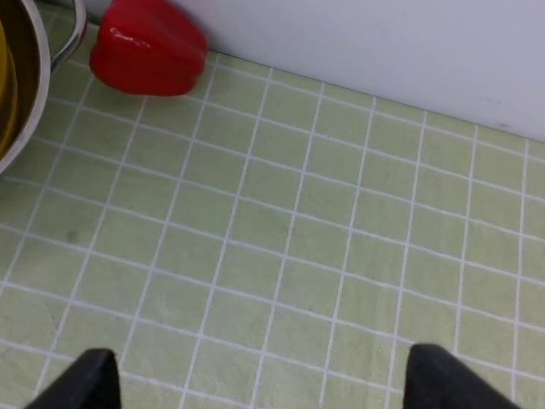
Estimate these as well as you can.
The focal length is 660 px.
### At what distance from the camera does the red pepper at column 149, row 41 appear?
The range from the camera to the red pepper at column 149, row 41 is 50.7 centimeters.

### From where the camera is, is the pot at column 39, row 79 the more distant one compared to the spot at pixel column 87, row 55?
No.

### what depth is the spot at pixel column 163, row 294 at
The distance from the camera to the spot at pixel column 163, row 294 is 48.9 centimeters.

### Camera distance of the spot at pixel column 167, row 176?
The camera sees the spot at pixel column 167, row 176 at a depth of 53.1 centimeters.

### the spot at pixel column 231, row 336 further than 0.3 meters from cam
Yes.

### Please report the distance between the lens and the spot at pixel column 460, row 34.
The spot at pixel column 460, row 34 appears at a camera distance of 52.4 centimeters.

